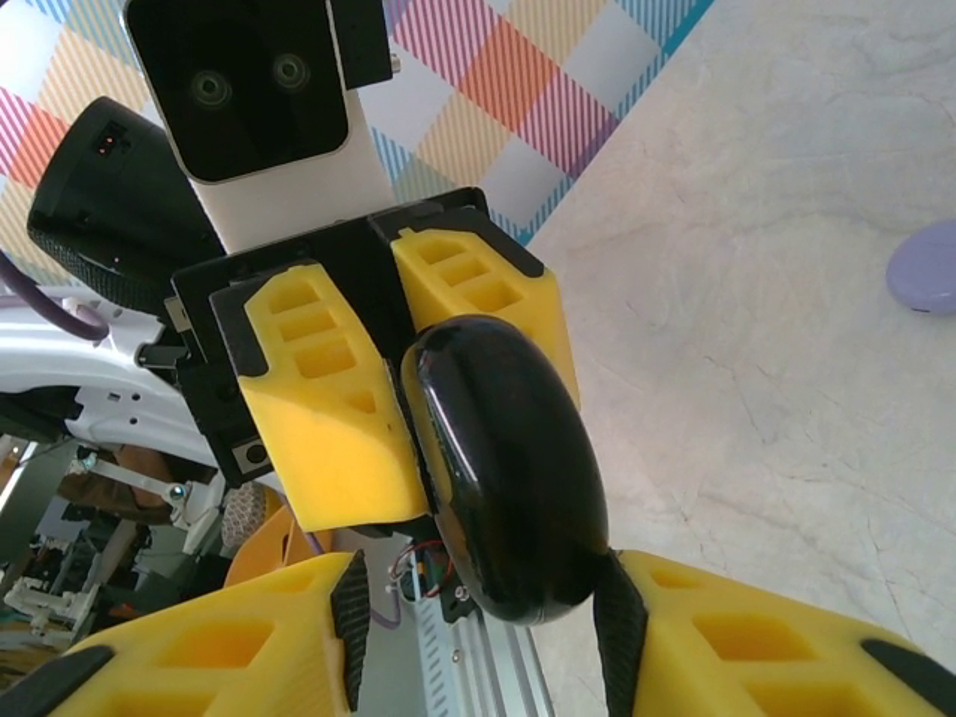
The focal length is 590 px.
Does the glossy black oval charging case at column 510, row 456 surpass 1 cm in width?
yes
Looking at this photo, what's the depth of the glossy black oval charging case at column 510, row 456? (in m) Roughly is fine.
0.08 m
